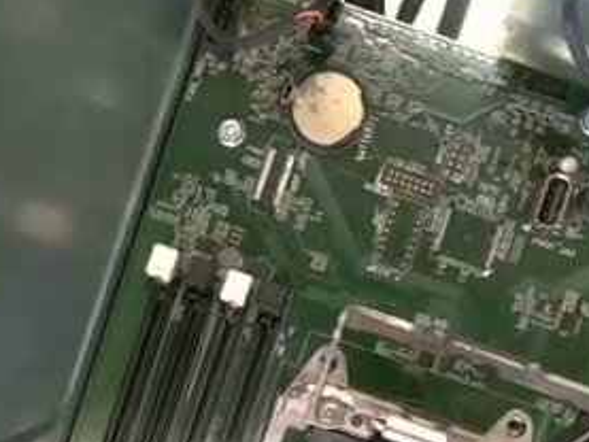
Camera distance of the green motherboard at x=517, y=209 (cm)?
Depth: 23.7 cm.
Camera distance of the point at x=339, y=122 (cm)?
Depth: 23.6 cm.
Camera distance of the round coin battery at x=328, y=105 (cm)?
Depth: 23.7 cm.
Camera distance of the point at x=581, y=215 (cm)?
Depth: 23.5 cm.
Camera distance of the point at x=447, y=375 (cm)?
Depth: 23.4 cm.
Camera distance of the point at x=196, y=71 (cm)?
Depth: 24.7 cm.
